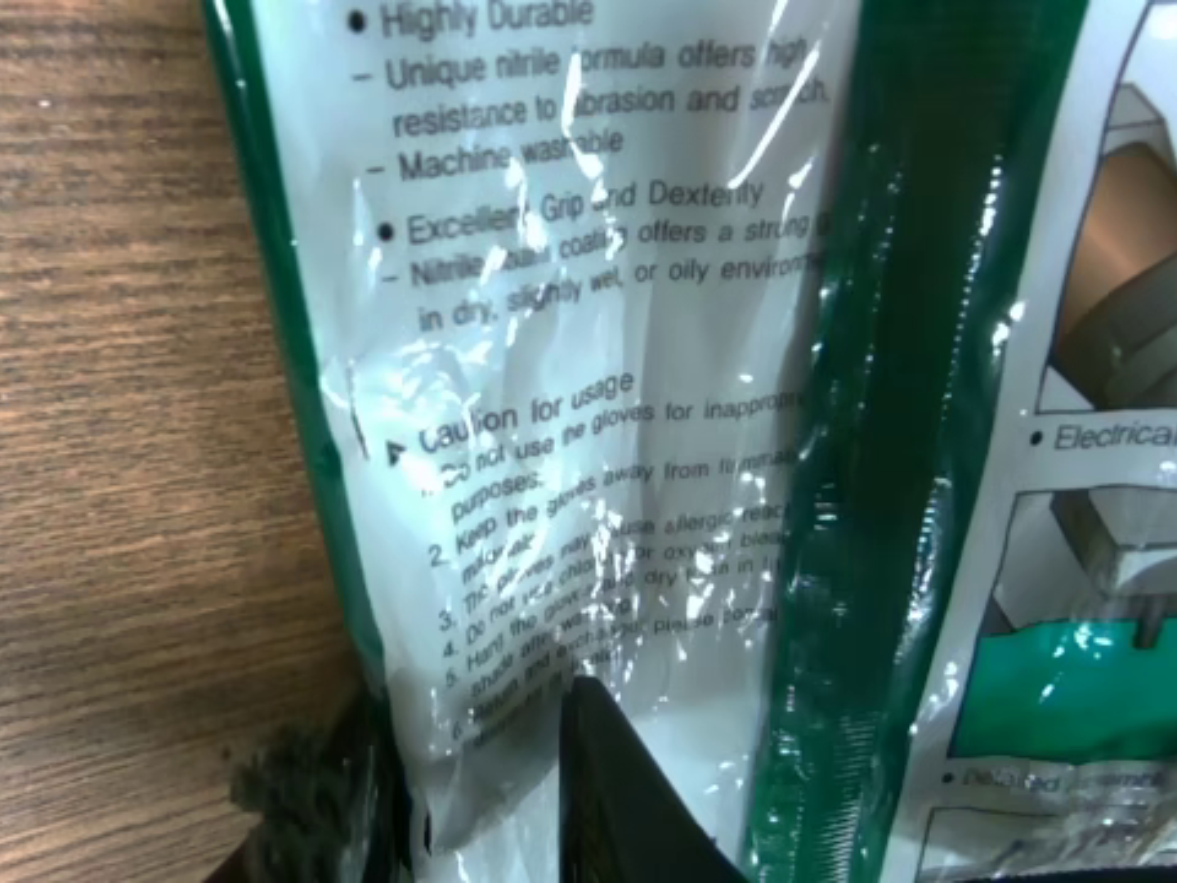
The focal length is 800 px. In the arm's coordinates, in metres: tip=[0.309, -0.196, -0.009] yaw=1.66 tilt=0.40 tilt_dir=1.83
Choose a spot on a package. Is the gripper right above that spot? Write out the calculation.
Package: at (1016, 690)
Spot straight below the gripper: (475, 724)
Error right in the image ≈ 0.082 m
Error up in the image ≈ -0.011 m, ignoring height (the point only appears above the landing spot because of the viewpoint)
Image right, in the arm's axes = (cos(yaw), sin(yaw)) = (cos(1.66), sin(1.66)) = (-0.089, 0.996)
Image up, in the arm's axes = (-sin(yaw), cos(yaw)) = (-0.996, -0.089)
Move = error right × image right + error up × image up = 0.082 × (-0.089, 0.996) + (-0.011) × (-0.996, -0.089) = (0.004, 0.083) m
Goal = tip + move = (0.309, -0.196) + (0.004, 0.083) = (0.313, -0.113) m
Distance to move = √(0.004² + 0.083²) = 0.083 m
Lined up (within 0.02 m)? 0.083 ≥ 0.02, so no
